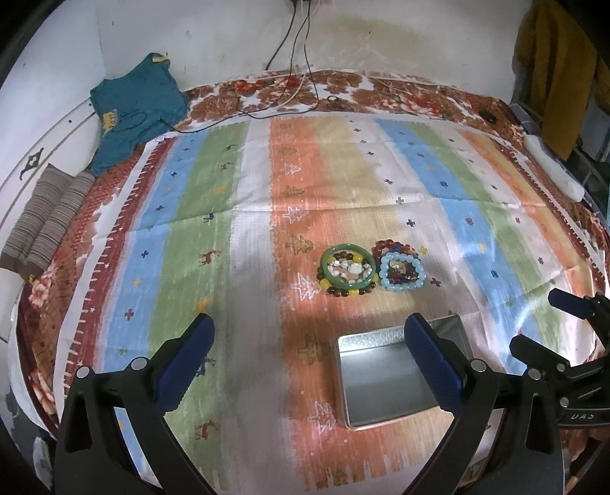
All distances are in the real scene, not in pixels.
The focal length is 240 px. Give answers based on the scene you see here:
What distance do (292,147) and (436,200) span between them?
0.335 meters

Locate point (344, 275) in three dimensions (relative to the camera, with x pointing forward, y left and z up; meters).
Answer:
(0.315, -0.048, -0.033)

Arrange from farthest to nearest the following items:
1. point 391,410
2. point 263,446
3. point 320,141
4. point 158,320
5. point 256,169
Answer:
point 320,141 > point 256,169 > point 158,320 > point 391,410 > point 263,446

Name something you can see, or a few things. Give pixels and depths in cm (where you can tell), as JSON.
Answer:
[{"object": "floral sheet", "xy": [400, 99], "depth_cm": 71.6}, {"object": "striped folded cloth", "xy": [46, 225]}, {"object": "teal garment", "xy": [134, 110], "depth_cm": 55.4}, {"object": "light blue bead bracelet", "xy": [398, 269]}, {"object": "green bangle", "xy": [348, 267]}, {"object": "empty silver tin box", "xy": [397, 377], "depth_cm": 22.7}]

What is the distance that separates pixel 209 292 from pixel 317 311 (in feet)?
0.483

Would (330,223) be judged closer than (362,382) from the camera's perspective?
No

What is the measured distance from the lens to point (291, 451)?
0.175 metres

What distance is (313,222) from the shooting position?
0.368 metres

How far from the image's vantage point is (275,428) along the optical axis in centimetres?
19.0

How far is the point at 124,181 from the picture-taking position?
0.460 meters

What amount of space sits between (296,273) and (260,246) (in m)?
0.069

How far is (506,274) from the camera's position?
0.308 metres

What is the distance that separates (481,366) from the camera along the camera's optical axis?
6.1 cm

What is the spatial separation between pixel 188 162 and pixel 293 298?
1.423 feet

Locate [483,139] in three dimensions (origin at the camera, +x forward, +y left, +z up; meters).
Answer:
(0.634, -0.663, 0.428)

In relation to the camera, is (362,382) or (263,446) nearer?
(263,446)

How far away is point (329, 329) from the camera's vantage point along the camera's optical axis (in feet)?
0.892

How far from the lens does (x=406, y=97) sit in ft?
2.362
